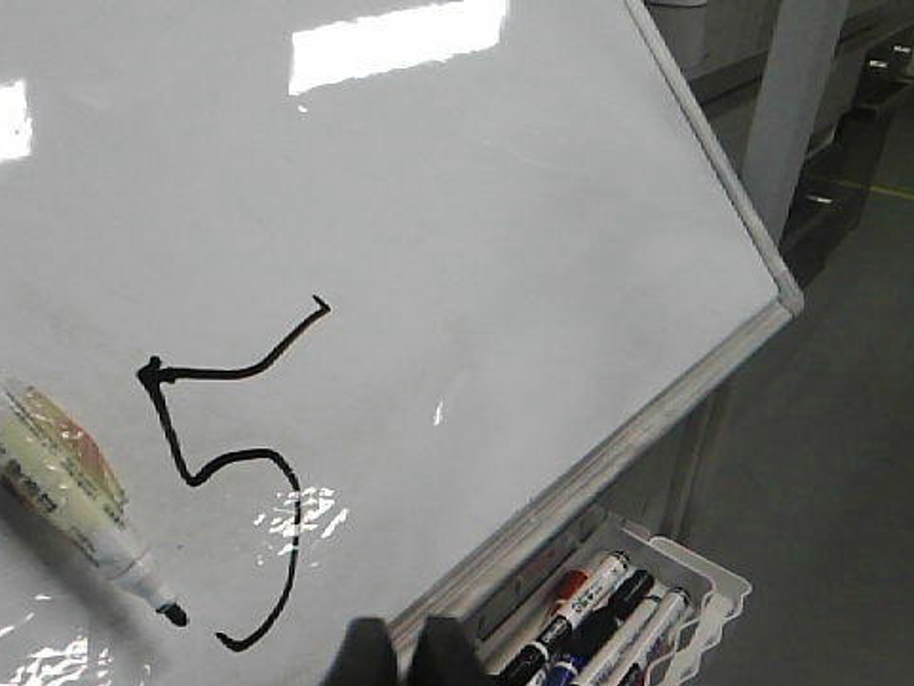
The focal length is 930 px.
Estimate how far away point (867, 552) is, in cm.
182.5
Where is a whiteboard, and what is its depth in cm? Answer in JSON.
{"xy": [113, 185], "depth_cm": 33.4}
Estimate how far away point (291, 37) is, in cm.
41.2
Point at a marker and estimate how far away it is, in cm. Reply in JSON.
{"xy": [46, 460], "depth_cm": 27.3}
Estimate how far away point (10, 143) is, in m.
0.313
